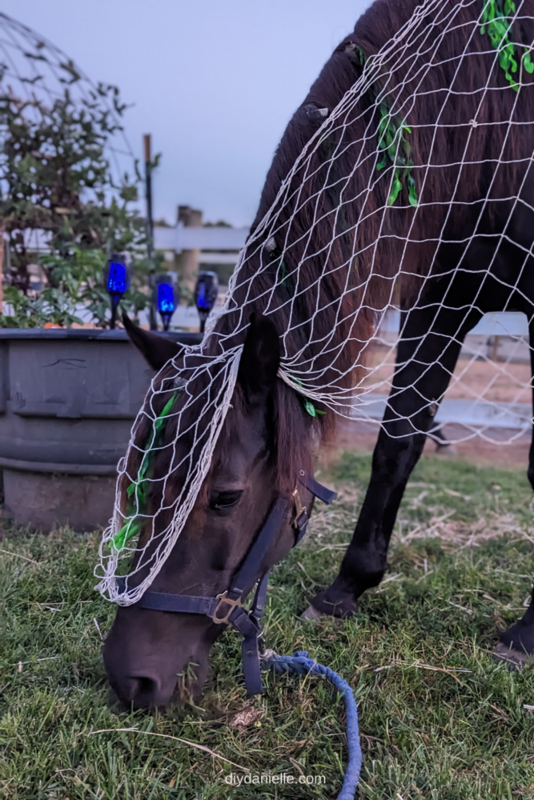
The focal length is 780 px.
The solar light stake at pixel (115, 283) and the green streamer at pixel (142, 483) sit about 3 feet from each other.
